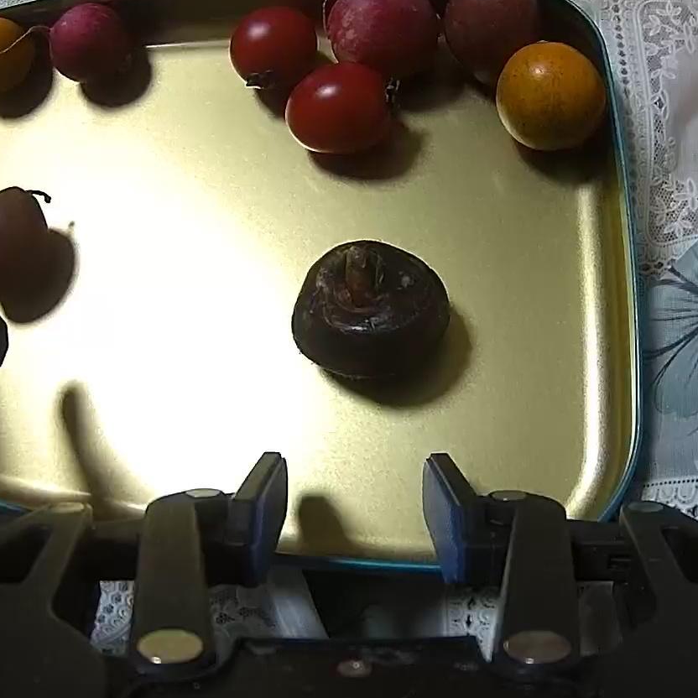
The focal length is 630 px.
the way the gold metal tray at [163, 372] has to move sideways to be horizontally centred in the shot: right.
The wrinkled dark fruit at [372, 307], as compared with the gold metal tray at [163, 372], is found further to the right in the image.
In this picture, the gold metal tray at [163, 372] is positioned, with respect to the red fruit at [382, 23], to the left.
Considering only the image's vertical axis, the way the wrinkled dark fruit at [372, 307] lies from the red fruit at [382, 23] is down.
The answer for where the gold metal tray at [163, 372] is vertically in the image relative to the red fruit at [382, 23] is down.
